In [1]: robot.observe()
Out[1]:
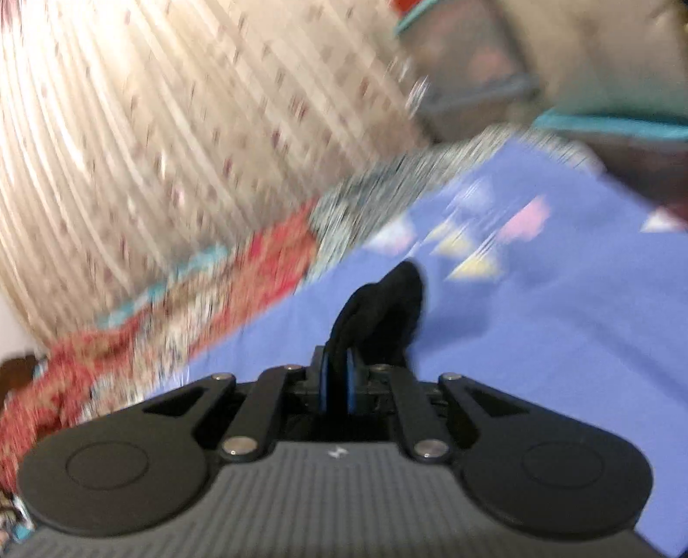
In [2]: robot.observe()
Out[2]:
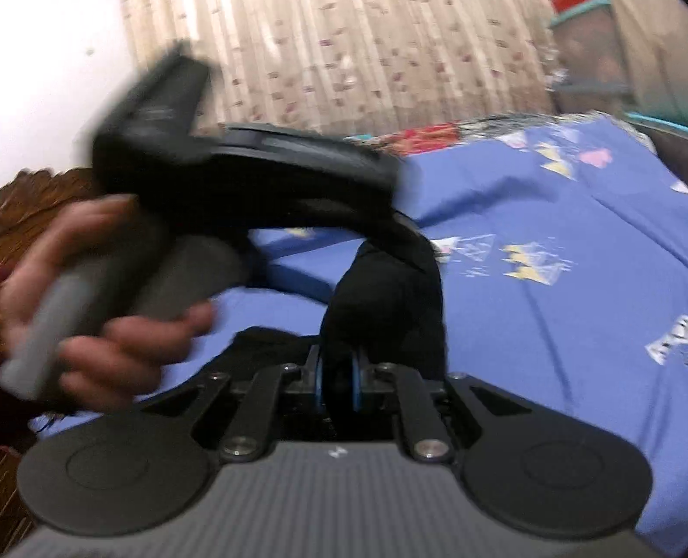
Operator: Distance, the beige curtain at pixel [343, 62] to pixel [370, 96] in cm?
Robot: 19.3 cm.
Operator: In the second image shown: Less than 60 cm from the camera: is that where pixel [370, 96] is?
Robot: No.
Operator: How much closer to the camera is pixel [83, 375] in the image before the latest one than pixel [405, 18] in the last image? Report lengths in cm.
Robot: 15.3 cm.
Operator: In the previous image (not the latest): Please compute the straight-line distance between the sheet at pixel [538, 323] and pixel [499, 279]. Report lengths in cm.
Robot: 9.2 cm.
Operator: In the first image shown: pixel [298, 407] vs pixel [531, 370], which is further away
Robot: Pixel [531, 370].
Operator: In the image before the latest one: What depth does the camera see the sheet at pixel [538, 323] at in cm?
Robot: 32.8 cm.
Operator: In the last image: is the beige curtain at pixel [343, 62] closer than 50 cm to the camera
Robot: No.
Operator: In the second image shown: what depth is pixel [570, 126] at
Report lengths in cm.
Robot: 55.3 cm.
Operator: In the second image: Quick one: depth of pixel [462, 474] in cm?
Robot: 4.6 cm.
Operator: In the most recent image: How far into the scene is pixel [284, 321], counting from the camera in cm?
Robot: 48.7 cm.
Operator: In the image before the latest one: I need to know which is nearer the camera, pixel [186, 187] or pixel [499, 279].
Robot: Pixel [499, 279].
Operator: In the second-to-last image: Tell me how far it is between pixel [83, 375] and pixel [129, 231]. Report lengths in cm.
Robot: 58.1 cm.
